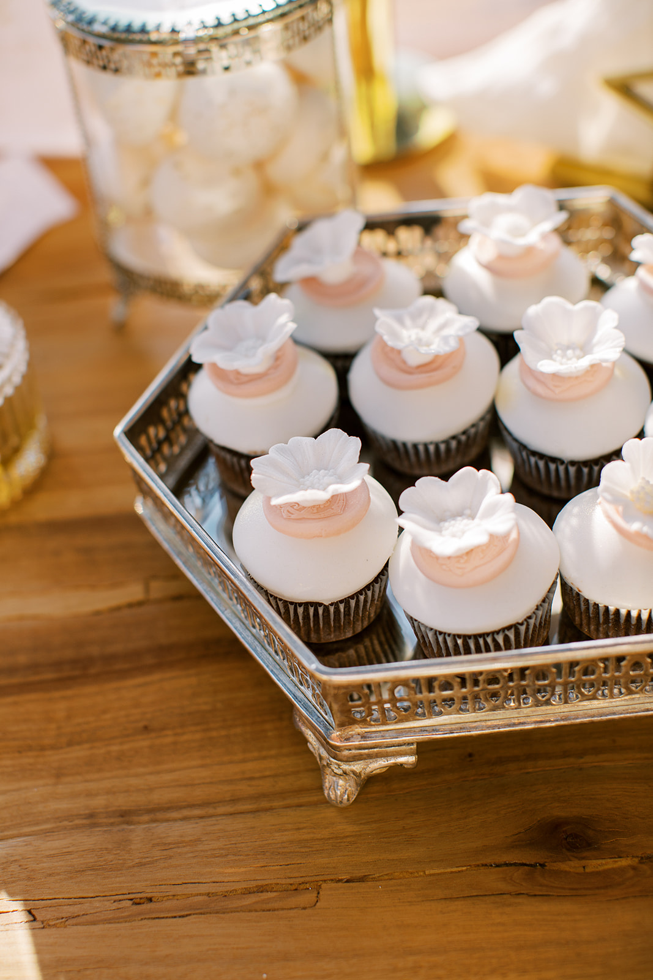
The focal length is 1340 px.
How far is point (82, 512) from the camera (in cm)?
73.6
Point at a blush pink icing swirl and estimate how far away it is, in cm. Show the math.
Location: (468, 561)
Endpoints: (420, 571), (515, 553)
Span in pixels = sqrt((515 - 420)**2 + (571 - 553)**2) = 97 px
Actual span ~ 3.8 cm
Depth = focal length * actual span / span in pixels = 1340 * 3.8 / 97 = 52.5 cm
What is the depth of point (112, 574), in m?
0.700
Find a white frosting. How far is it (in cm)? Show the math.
Location: (486, 596)
Endpoints: (399, 604), (556, 563)
Span in pixels = sqrt((556 - 399)**2 + (604 - 563)**2) = 162 px
Actual span ~ 6.5 cm
Depth = focal length * actual span / span in pixels = 1340 * 6.5 / 162 = 53.8 cm
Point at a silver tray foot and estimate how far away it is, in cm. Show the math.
Location: (352, 769)
Endpoints: (315, 757), (412, 768)
Span in pixels = sqrt((412 - 315)**2 + (768 - 757)**2) = 98 px
Actual span ~ 4.1 cm
Depth = focal length * actual span / span in pixels = 1340 * 4.1 / 98 = 56.1 cm
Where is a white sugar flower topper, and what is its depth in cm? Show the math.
Location: (309, 468)
Endpoints: (251, 481), (366, 463)
Span in pixels = sqrt((366 - 251)**2 + (481 - 463)**2) = 116 px
Actual span ~ 4.7 cm
Depth = focal length * actual span / span in pixels = 1340 * 4.7 / 116 = 54.3 cm
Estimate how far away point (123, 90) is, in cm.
70.1
